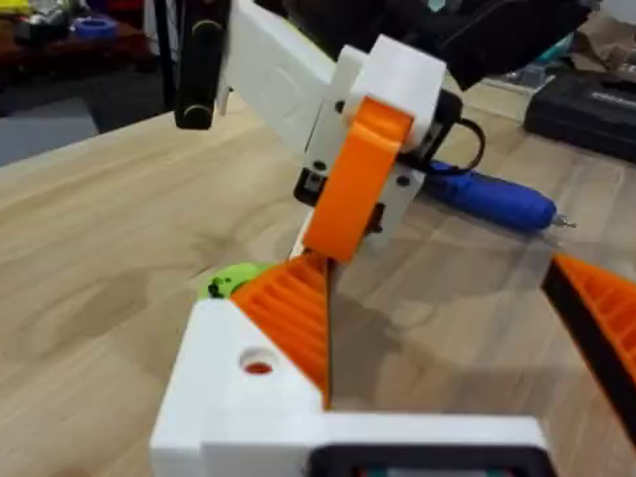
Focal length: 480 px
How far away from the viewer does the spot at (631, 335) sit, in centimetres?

12.7

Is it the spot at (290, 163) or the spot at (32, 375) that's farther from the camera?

spot at (290, 163)

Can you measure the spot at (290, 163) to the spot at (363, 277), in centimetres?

22.7

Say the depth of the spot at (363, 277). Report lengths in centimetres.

43.6

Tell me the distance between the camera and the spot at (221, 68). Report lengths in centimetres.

32.0

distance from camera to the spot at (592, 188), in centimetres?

60.9

